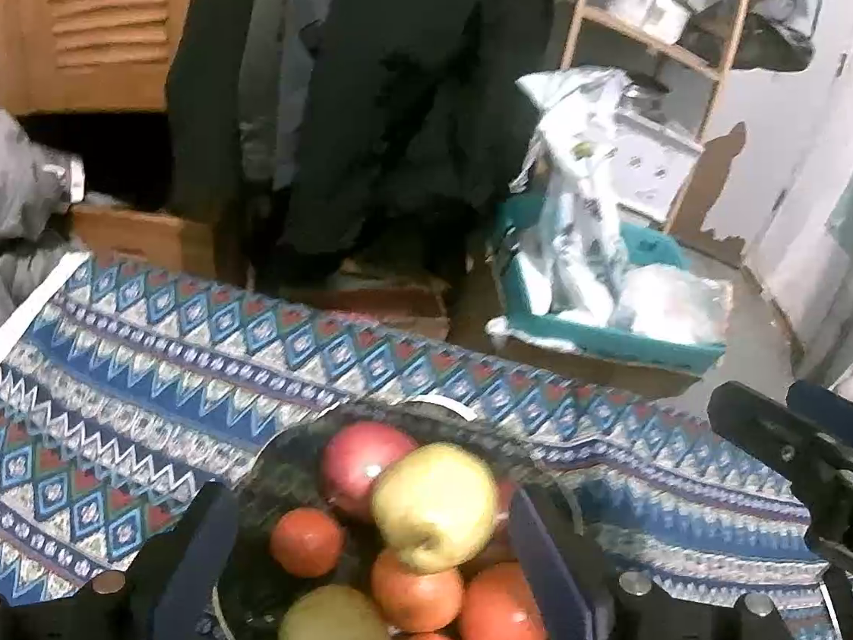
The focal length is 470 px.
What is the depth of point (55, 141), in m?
0.698
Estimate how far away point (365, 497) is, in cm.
28.3
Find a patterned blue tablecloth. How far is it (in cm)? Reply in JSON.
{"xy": [85, 416], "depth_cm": 33.6}
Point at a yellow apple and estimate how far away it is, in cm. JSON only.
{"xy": [436, 507], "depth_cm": 21.9}
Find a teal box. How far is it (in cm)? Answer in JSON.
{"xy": [601, 309], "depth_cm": 57.1}
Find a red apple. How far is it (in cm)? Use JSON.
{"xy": [362, 465], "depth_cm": 28.5}
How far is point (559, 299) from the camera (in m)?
0.597
